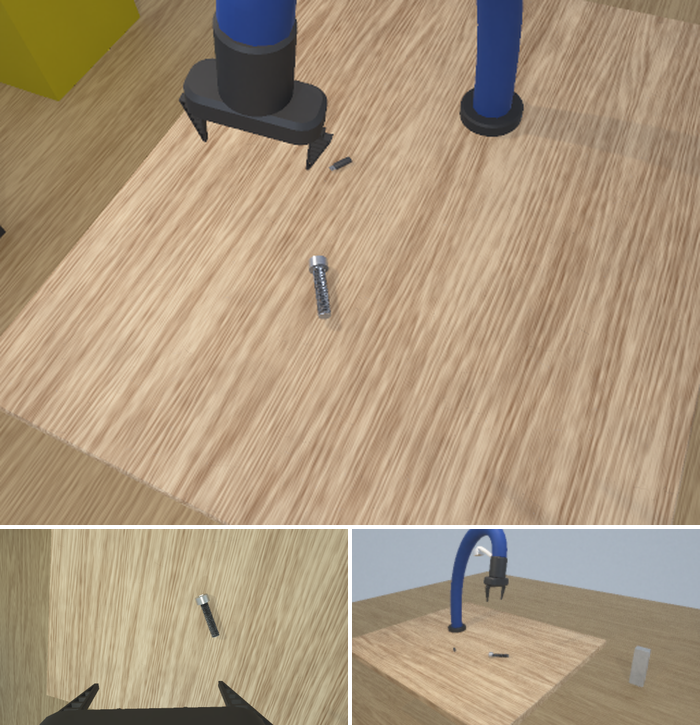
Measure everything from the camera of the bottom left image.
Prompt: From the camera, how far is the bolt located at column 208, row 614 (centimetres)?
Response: 38.8

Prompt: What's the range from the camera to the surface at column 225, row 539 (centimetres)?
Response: 37.0

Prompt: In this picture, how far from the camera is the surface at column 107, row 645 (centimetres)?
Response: 46.1

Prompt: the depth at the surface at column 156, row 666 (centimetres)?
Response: 45.1

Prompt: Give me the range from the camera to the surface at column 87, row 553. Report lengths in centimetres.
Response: 42.0

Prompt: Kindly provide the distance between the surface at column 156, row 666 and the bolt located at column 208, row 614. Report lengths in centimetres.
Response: 15.9

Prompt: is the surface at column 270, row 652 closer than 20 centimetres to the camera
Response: No.

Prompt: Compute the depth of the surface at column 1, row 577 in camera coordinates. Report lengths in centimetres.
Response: 155.9

